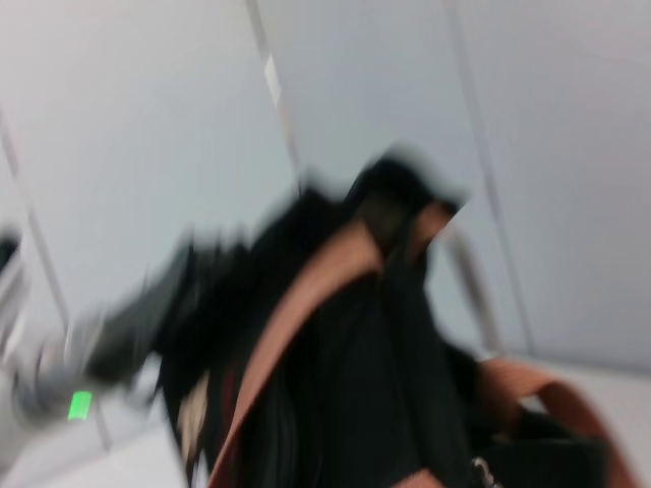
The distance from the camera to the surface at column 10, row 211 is 805 millimetres.
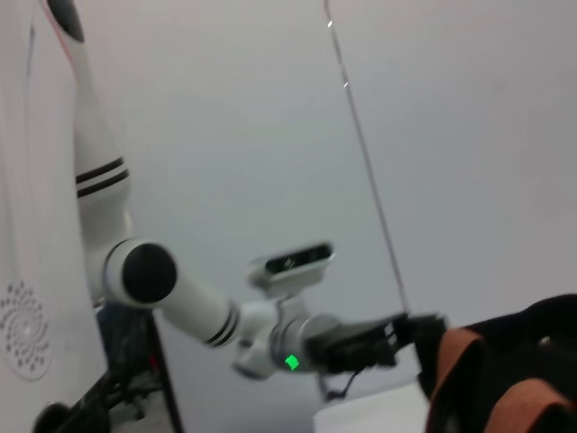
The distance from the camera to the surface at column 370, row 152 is 876 millimetres.
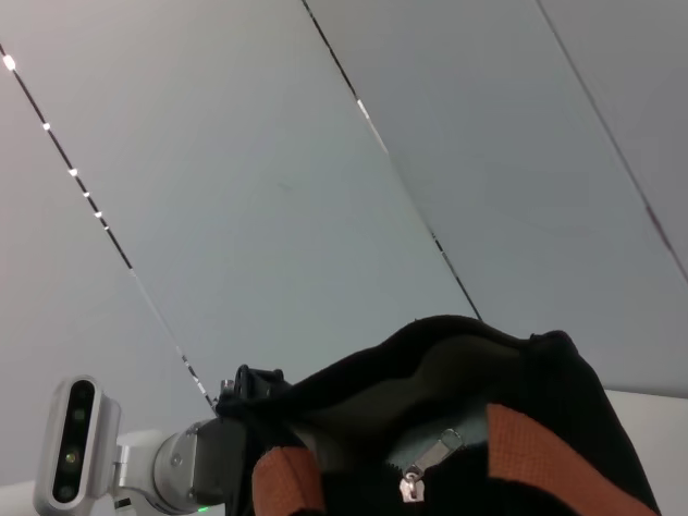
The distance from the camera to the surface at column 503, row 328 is 944 millimetres.
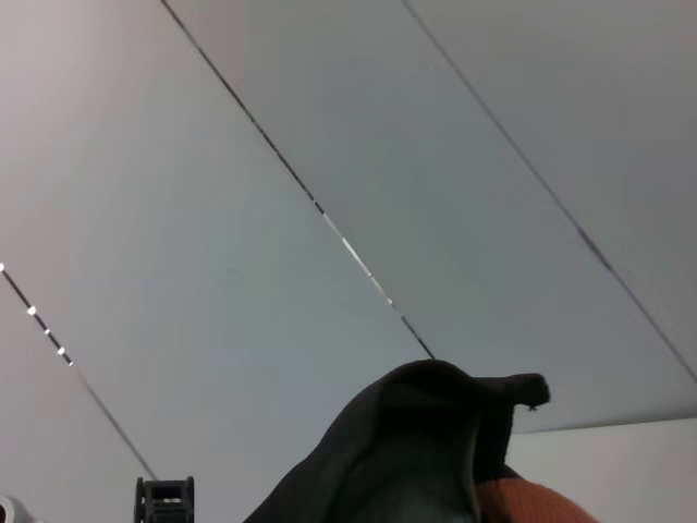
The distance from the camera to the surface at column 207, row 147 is 947 millimetres.
